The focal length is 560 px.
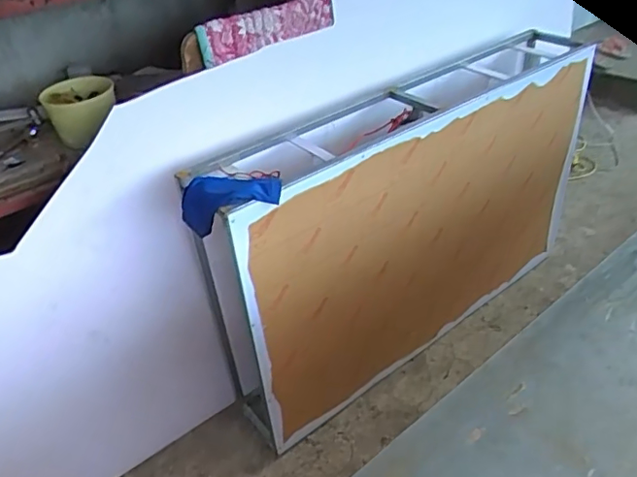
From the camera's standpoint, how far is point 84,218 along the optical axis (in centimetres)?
120.4

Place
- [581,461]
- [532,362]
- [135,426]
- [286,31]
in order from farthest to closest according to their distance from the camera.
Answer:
[135,426] > [286,31] > [532,362] > [581,461]

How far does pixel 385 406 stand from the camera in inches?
64.07

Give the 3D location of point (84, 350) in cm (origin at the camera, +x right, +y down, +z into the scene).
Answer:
(-55.0, 26.4, 132.8)

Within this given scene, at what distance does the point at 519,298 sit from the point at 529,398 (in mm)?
1317

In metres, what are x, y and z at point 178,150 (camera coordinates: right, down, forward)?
(-0.299, -0.187, 1.202)

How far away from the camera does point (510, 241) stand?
1790 millimetres

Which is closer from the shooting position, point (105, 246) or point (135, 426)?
point (105, 246)

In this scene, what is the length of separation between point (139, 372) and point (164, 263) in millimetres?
367

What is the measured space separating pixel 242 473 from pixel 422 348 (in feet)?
2.082

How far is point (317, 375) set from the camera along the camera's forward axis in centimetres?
142.5

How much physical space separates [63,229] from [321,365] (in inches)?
27.09

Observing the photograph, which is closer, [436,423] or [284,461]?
[436,423]

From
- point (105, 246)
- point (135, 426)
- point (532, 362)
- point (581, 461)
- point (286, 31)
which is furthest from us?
point (135, 426)

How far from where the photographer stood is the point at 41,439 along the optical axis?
139.2 cm

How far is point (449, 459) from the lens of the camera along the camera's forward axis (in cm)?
63.4

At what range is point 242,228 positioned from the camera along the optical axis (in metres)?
1.048

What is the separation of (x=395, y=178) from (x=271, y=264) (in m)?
0.363

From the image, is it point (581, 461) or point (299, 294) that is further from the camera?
point (299, 294)

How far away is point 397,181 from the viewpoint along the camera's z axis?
4.309 feet

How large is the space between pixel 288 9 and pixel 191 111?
1.123ft

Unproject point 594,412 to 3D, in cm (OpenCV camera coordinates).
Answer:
(33.3, 21.0, 67.9)

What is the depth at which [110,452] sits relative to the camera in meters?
1.530
